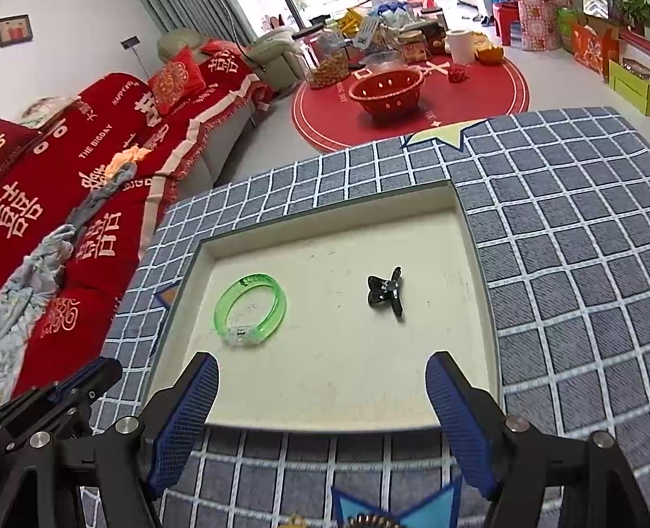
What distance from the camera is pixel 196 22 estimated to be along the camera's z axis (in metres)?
2.445

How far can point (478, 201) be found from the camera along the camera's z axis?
0.300m

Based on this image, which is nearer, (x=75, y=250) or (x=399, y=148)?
(x=399, y=148)

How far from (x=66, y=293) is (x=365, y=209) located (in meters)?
0.984

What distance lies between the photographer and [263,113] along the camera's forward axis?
228.4 cm

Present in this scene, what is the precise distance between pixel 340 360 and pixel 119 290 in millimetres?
886

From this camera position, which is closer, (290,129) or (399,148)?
(399,148)

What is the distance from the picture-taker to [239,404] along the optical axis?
25.6 centimetres

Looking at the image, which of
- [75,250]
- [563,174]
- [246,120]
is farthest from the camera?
[246,120]

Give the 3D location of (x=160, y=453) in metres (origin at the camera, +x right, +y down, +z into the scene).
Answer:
(-0.040, 0.046, 0.065)

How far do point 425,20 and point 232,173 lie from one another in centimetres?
132.1

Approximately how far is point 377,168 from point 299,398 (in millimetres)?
279

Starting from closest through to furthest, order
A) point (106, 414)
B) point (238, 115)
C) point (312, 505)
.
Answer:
1. point (312, 505)
2. point (106, 414)
3. point (238, 115)

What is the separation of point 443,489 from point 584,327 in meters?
0.151

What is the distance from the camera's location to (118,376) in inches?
7.86

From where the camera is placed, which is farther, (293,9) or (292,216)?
(293,9)

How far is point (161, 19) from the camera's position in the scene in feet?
7.713

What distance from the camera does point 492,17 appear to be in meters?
2.170

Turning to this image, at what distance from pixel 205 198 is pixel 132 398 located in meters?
0.340

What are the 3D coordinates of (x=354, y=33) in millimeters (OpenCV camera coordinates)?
(130, -983, 1169)

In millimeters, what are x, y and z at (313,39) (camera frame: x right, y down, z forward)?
(-40, -846, 1044)

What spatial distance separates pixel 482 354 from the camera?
0.209m

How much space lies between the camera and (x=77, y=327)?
720 mm
